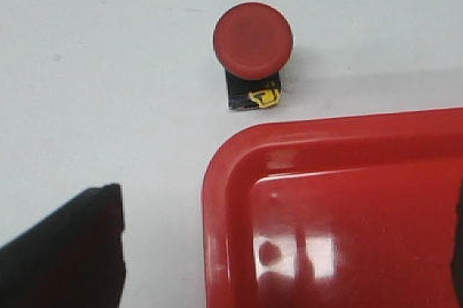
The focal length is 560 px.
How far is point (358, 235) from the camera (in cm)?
31.9
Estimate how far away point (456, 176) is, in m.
0.332
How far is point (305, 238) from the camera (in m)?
0.315
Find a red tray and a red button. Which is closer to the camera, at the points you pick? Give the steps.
Red tray: at (329, 213), depth ~ 32.1 cm
Red button: at (253, 36), depth ~ 26.9 cm
Depths: 26.9 < 32.1
Closer: red button
